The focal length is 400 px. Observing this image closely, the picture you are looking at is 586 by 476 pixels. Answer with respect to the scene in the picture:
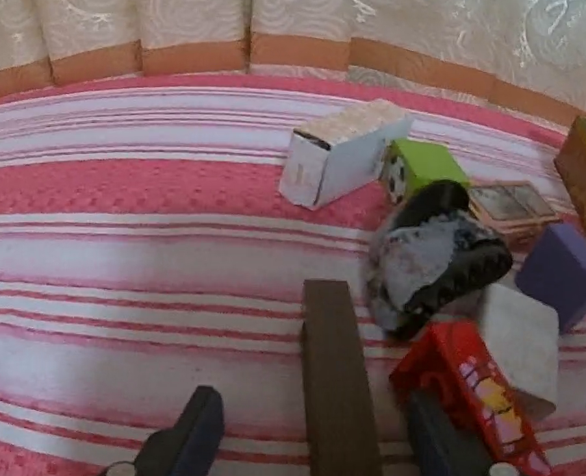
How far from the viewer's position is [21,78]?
30.9cm

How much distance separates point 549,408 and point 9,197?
0.951 ft

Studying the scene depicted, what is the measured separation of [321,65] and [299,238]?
226mm

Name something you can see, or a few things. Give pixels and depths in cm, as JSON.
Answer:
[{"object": "flat pink-framed case", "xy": [511, 206], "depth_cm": 20.2}, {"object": "long dark brown wooden bar", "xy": [342, 437], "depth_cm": 9.4}, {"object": "lime green plastic brick", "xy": [423, 167], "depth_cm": 18.9}, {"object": "white matte block", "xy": [518, 346], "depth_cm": 12.5}, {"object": "purple smooth box", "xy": [563, 275], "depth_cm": 14.8}]

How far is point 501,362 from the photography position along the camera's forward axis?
0.12 meters

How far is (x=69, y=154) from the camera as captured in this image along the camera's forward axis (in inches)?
9.04

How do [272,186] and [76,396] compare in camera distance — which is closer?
[76,396]

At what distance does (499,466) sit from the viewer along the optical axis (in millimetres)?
66

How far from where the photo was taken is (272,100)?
305 mm

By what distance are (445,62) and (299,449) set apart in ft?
1.20

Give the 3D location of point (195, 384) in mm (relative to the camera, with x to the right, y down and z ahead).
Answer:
(-34, 49, 127)

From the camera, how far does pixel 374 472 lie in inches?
3.37

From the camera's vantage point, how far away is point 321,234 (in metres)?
0.19

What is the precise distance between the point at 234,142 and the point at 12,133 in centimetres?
18.9

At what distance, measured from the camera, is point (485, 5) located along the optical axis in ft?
0.96

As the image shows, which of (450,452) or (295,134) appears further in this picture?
(295,134)

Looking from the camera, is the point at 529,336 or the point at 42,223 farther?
the point at 42,223

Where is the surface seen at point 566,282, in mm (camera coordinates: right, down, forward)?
(122, 16, 146)
